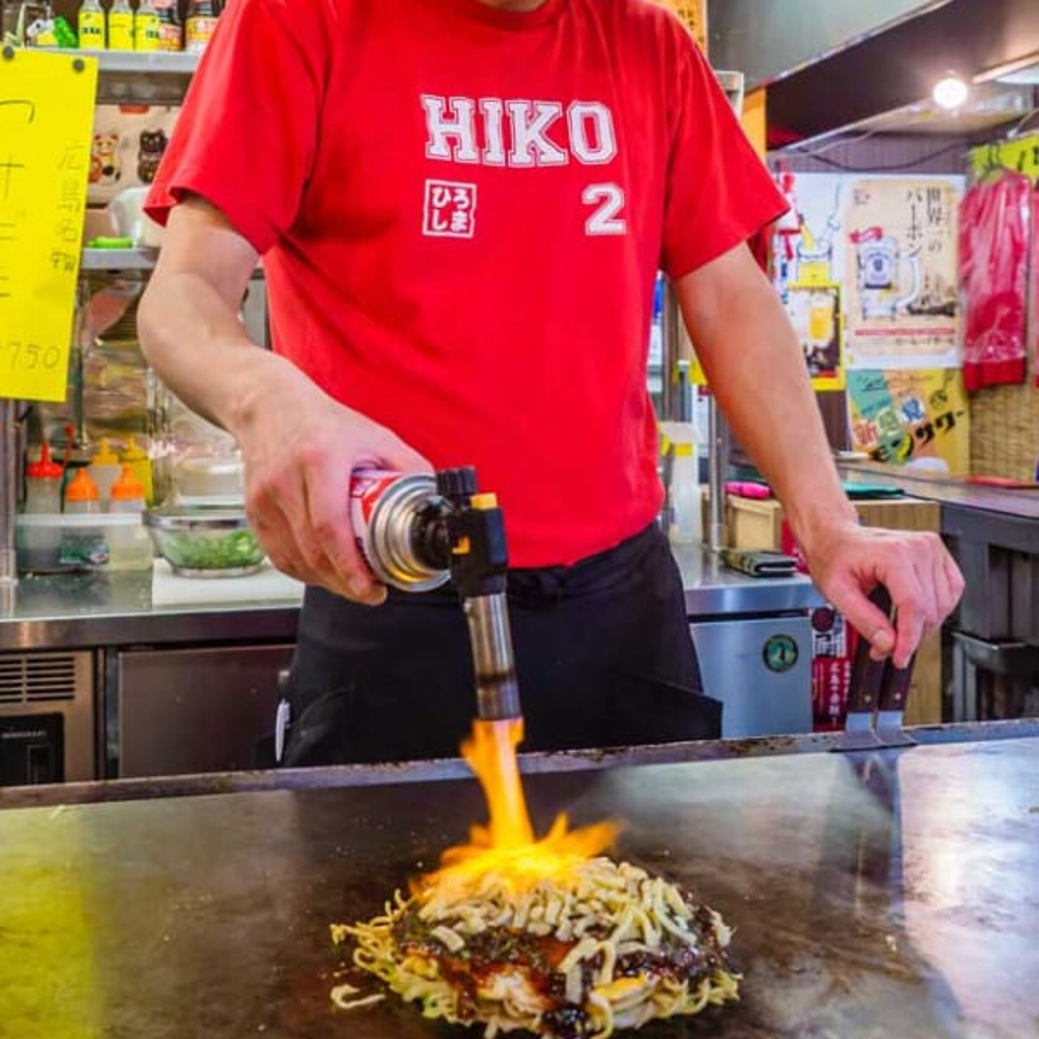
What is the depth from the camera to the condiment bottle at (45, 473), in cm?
321.1
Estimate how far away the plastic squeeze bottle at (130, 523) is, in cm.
313.9
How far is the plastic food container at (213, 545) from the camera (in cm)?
278.3
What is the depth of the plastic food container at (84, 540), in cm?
311.7
